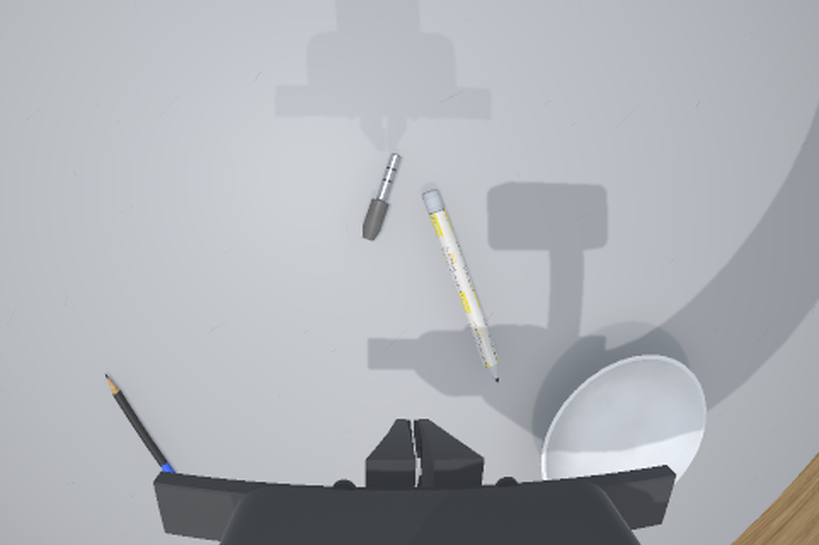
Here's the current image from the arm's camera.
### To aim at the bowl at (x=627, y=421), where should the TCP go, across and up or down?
About 17.2 cm right and 9.5 cm down.

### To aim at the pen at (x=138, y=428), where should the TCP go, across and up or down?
About 18.9 cm left and 10.0 cm down.

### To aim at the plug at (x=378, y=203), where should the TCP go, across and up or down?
About 1.1 cm left and 6.1 cm up.

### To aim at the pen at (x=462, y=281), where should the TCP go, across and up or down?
About 4.0 cm right and 1.3 cm up.

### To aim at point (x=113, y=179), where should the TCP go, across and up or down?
About 19.3 cm left and 8.0 cm up.

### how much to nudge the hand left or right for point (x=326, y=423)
Estimate: 4.7 cm left.

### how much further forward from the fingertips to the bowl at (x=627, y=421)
16.6 cm from the fingertips.

